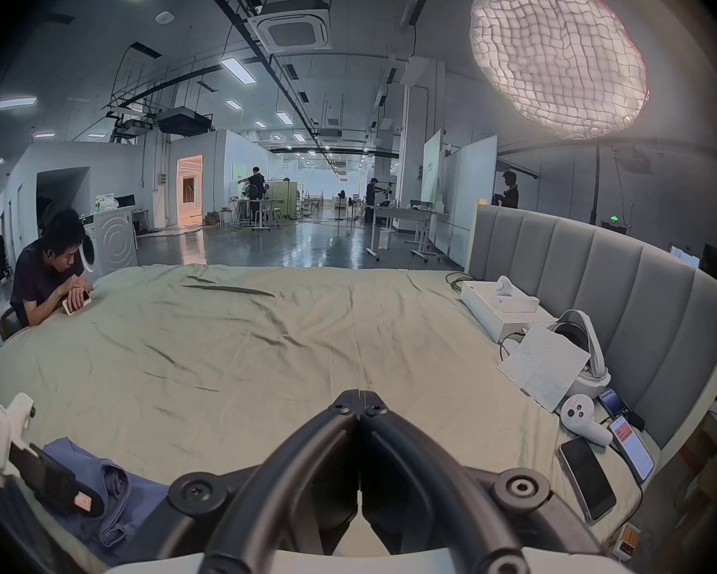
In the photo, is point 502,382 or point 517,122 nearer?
point 502,382

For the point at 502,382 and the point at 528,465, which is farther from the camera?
the point at 502,382

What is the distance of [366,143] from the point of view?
6559 millimetres

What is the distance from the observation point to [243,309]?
61.3 centimetres

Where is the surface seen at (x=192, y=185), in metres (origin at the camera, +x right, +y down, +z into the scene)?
(-5.239, -3.250, 5.822)

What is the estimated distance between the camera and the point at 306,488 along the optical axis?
4.9cm

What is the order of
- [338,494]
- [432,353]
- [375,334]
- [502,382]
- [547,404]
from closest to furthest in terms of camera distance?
[338,494], [547,404], [502,382], [432,353], [375,334]

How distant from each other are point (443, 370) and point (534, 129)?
8.763m

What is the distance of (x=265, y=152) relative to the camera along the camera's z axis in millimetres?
6311

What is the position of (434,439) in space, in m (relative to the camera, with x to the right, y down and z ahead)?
(0.112, 0.222, 0.286)

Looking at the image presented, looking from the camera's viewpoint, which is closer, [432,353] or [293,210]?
[432,353]

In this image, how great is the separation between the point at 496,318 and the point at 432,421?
0.362 meters

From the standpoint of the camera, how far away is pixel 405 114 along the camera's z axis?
498.7cm

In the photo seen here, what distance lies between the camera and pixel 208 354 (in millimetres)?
411

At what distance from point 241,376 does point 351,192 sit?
277.41 inches

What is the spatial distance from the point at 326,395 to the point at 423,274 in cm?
82.8

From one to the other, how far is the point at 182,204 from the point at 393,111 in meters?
7.066

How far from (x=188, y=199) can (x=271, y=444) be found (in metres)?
8.364

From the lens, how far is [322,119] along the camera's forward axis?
6.292 meters

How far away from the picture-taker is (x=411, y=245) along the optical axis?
4.505 m

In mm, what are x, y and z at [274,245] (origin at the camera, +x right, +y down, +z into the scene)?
(-1439, -717, 3860)

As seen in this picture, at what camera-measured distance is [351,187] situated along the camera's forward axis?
22.030 feet

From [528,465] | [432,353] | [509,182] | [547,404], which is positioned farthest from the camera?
[509,182]
